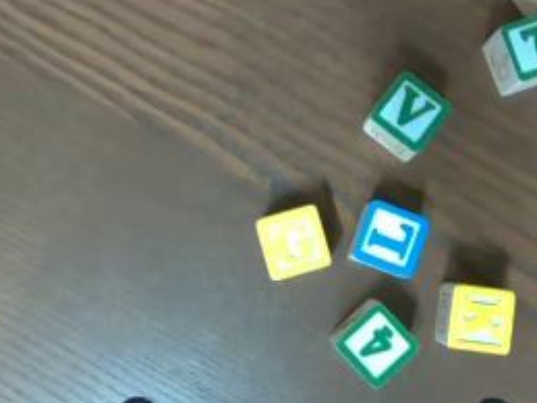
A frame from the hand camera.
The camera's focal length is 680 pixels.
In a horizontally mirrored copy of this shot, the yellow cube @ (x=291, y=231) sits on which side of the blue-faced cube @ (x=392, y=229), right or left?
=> right
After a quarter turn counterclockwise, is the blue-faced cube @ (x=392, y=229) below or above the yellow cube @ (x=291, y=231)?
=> above
